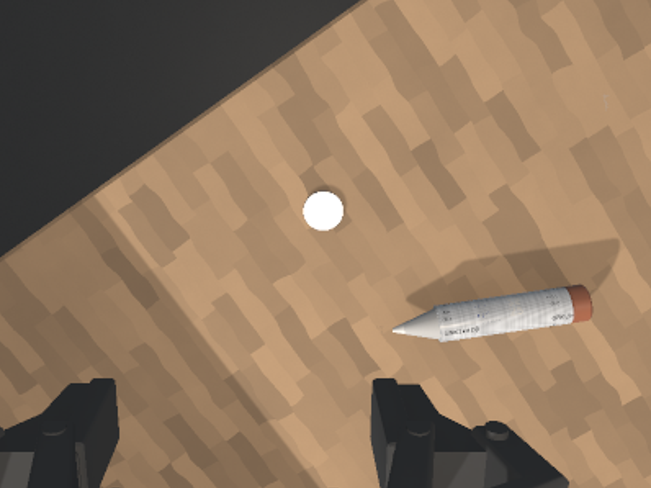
(1) Along the gripper's forward direction, how far do the fingertips have left to the marker (millimeters)? A rough figure will do. Leave out the unit.
Solution: 176
(2) Check whether the end effector's approach axis comes within 10 millimetres of the coin.
Solution: Nope
(3) Quick sanity check: is the spot at pixel column 152, row 226 closer than 400 millimetres to the end effector tips?
Solution: Yep
(4) Along the approach direction, how far is the coin past the fingertips (millimeters)? A rough figure will do. Leave out the unit.
Solution: 194
(5) Fingertips to the spot at pixel column 98, row 274, what's the distance (millimeters)? A rough figure will do. Leave out the unit.
Solution: 218
(6) Which way is the marker from the fingertips, left or right, and how far (millimeters)? A rough figure will do. Leave out the unit. Use signs: + is right.
Solution: 114
